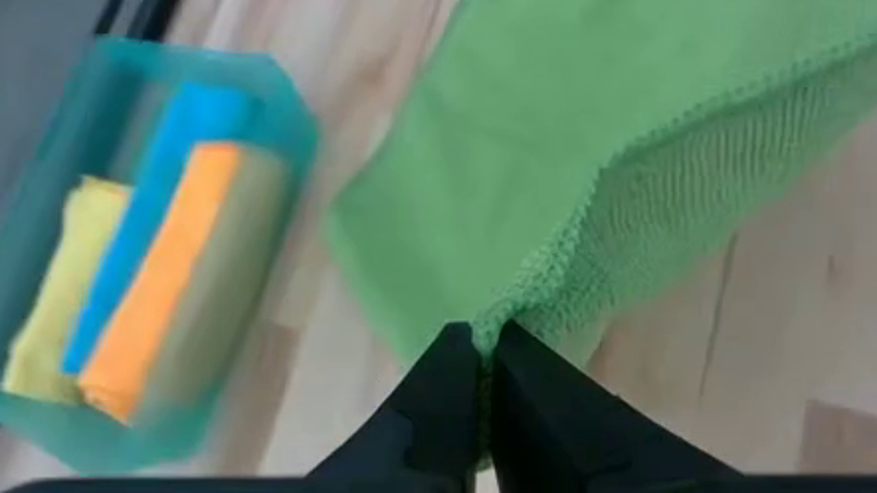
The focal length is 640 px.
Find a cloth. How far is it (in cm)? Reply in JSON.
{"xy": [97, 200], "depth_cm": 42.6}
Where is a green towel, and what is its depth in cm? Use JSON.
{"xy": [656, 70], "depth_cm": 34.3}
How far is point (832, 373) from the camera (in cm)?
27.4
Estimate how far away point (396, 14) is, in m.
0.43
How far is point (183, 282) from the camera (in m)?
0.36
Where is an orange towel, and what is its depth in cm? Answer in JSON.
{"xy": [119, 367], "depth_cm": 35.3}
